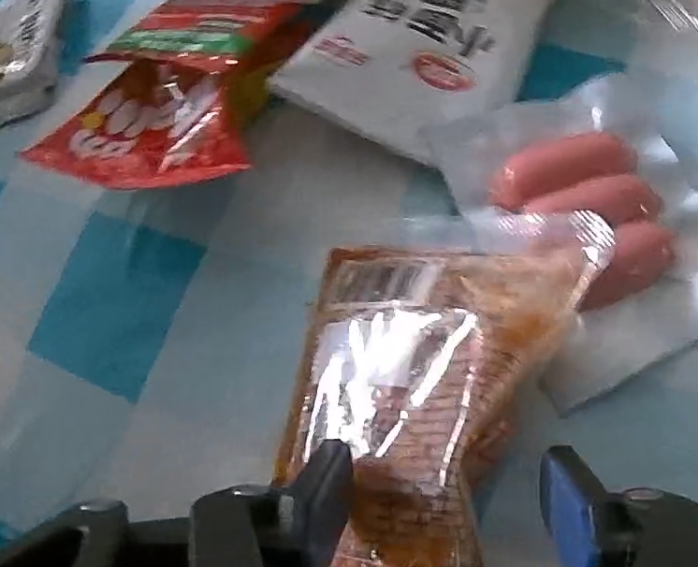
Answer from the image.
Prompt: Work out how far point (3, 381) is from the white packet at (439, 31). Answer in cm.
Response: 19.1 cm

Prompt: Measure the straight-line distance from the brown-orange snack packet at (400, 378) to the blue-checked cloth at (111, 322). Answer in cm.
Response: 12.6 cm

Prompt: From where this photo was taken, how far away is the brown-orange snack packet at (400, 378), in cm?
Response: 13.4 cm

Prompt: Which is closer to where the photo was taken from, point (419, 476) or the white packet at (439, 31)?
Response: Point (419, 476)

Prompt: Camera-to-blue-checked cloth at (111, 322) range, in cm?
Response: 22.4 cm

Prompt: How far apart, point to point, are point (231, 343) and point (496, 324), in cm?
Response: 9.9 cm

